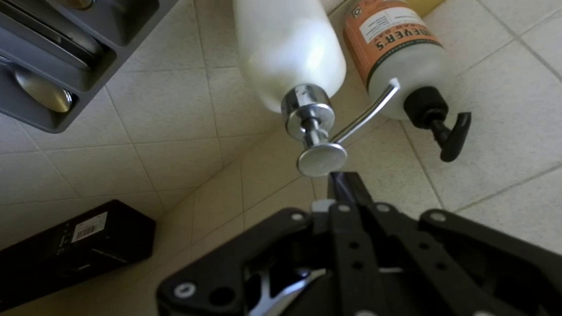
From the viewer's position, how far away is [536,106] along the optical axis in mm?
236

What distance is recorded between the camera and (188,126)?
414mm

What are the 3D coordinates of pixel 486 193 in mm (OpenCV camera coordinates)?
(145, 25, 236)

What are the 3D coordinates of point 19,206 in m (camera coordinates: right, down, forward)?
(-0.381, 0.071, 0.487)

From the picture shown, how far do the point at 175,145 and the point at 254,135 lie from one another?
0.104 metres

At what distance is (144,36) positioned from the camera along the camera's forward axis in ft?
0.901

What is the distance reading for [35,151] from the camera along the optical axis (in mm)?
411

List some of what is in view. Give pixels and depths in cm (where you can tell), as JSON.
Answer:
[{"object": "thin nozzle", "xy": [366, 113]}, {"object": "silvery pump", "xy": [322, 160], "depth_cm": 18.0}, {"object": "silvery collar", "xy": [307, 105], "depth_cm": 19.0}]

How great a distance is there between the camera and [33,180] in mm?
451

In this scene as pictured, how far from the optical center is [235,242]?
10.5 cm

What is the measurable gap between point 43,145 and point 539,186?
1.618ft

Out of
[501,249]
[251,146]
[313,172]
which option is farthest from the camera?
[251,146]

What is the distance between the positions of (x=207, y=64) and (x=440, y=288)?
1.062 ft

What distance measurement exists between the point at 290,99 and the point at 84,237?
0.429 m

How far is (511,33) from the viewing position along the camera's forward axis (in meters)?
0.271

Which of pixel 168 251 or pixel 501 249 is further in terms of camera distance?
pixel 168 251

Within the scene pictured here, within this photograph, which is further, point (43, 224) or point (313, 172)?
point (43, 224)

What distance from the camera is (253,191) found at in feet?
1.361
